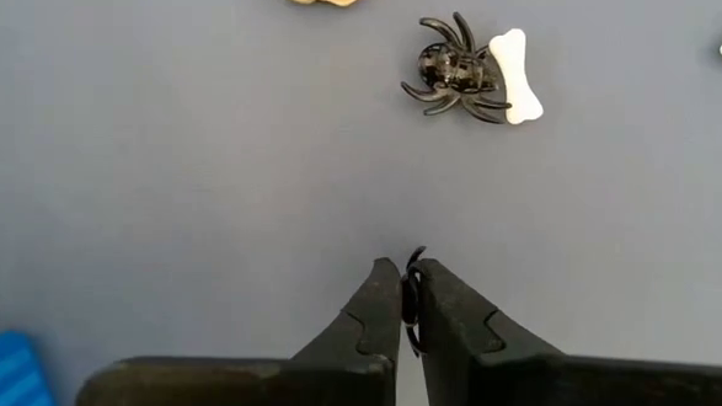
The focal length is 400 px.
viewer distance to the black trinket at (413, 309): 8.7cm
spatial distance the black trinket at (413, 309) to the point at (464, 292): 1.2cm
depth of the point at (64, 7): 10.7cm
the point at (464, 292) observed depth: 8.2cm
sensor-to-point at (76, 309) distance: 11.3cm
